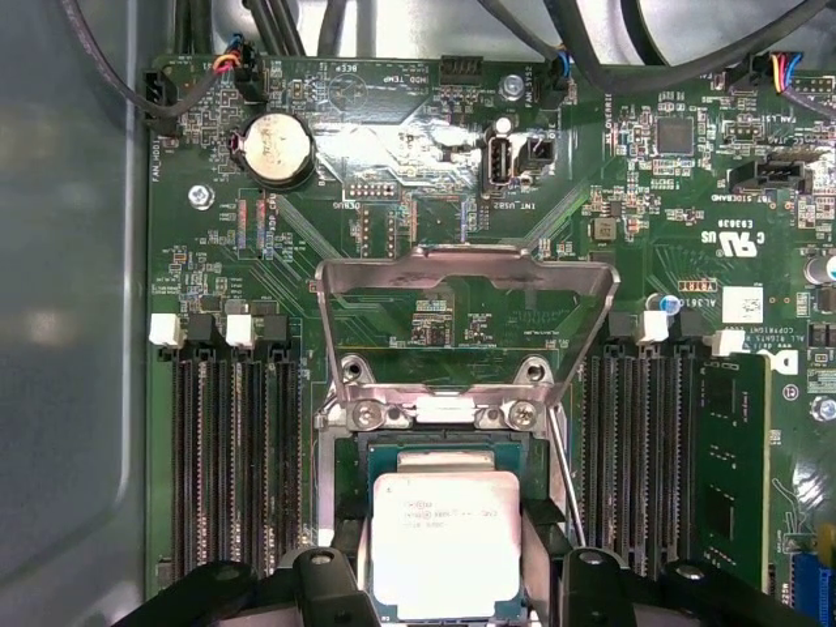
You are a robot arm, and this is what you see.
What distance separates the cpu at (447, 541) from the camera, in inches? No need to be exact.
Roughly 6 inches.
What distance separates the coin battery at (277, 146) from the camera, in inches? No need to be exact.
Roughly 6 inches.
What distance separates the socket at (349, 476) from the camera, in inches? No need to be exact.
Roughly 6 inches.
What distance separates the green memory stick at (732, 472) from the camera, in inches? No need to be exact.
Roughly 6 inches.
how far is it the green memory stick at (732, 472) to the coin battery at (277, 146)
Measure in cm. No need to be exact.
About 16 centimetres apart.
